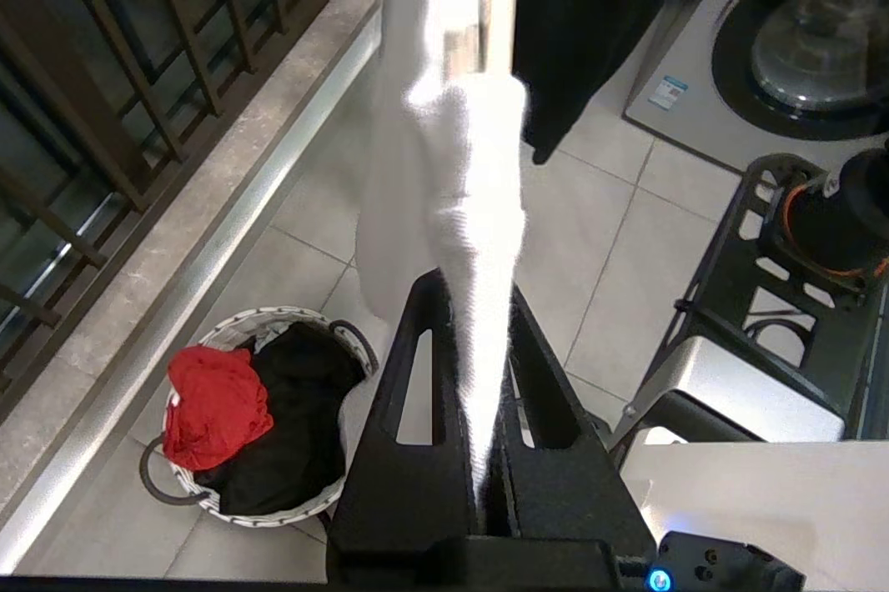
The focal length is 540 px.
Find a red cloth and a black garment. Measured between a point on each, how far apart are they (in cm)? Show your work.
Red cloth: at (213, 404), depth ≈ 88.4 cm
Black garment: at (297, 416), depth ≈ 93.7 cm
Offset across the image ≈ 13.0 cm
Depth offset = 93.7 - 88.4 = 5.3 cm
Total distance = √(offset across the image² + depth offset²) = √(13.0² + 5.3²) = 14.0 cm
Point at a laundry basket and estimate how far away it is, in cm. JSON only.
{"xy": [280, 510], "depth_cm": 90.4}
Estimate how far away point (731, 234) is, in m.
0.485
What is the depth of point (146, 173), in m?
1.029
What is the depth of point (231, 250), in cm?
126.7
